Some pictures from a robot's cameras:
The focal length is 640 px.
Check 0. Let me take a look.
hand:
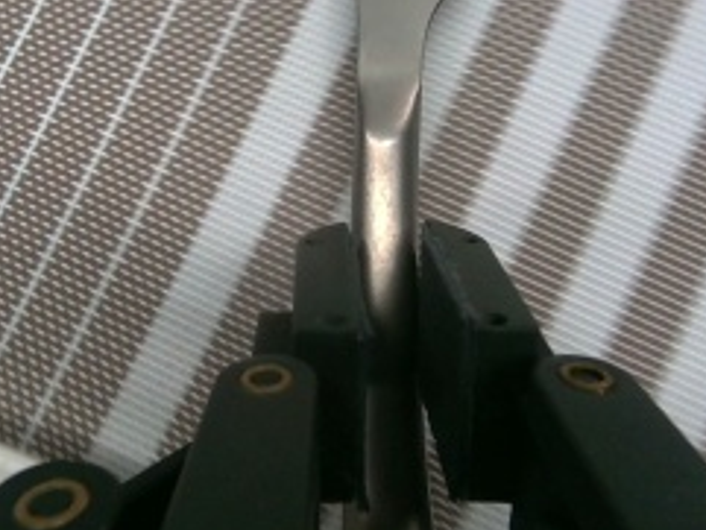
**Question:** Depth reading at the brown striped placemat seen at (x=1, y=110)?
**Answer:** 12cm

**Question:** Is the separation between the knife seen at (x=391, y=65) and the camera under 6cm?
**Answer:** Nope

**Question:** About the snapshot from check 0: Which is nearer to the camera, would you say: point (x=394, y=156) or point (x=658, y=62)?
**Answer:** Point (x=394, y=156)

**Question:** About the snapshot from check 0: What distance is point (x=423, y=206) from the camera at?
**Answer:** 11cm

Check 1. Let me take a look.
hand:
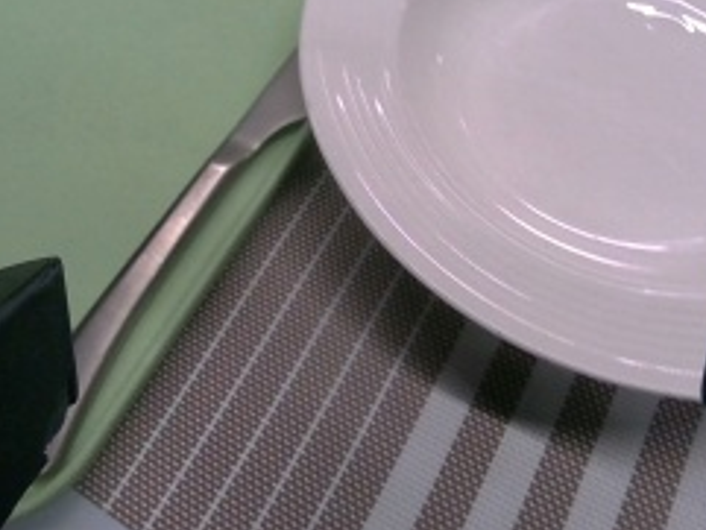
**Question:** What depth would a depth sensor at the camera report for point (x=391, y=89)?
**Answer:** 19cm

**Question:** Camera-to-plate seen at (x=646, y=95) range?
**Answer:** 22cm

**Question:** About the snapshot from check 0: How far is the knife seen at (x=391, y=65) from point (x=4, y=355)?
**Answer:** 9cm

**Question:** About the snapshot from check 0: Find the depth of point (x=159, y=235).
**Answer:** 12cm

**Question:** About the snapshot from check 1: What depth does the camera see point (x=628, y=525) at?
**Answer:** 17cm

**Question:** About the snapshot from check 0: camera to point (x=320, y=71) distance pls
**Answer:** 12cm

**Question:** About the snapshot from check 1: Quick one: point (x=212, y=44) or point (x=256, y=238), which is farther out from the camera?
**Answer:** Point (x=212, y=44)

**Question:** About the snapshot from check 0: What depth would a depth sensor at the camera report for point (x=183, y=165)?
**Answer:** 12cm

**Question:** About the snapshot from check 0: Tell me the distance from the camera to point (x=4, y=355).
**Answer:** 12cm

